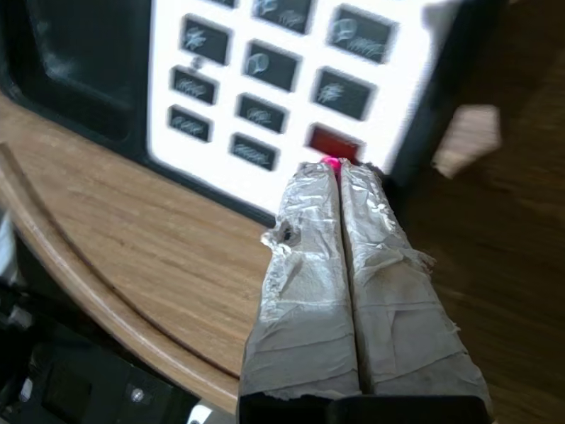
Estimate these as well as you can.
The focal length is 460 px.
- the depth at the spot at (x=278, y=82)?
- 113 millimeters
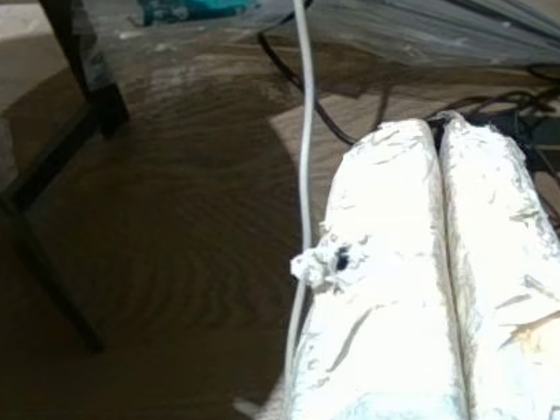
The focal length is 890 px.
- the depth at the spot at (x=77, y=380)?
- 777 millimeters
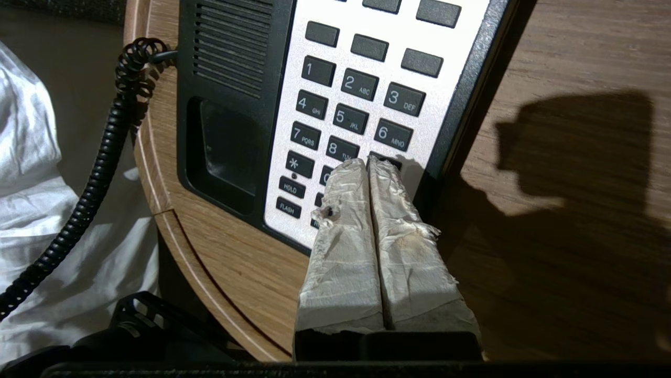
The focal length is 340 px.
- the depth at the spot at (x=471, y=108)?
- 125 millimeters
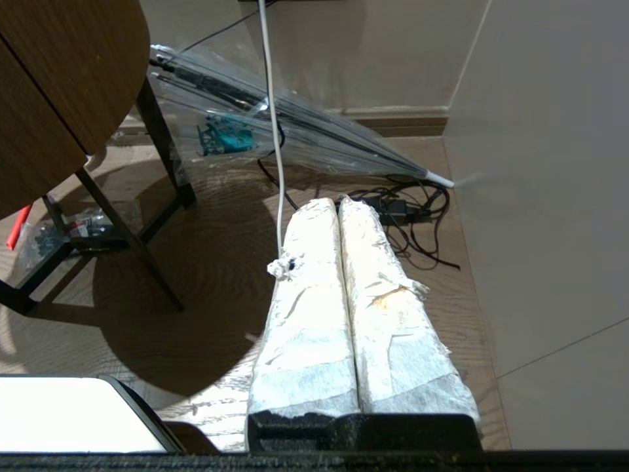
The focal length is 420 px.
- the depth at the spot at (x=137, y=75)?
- 359 millimeters
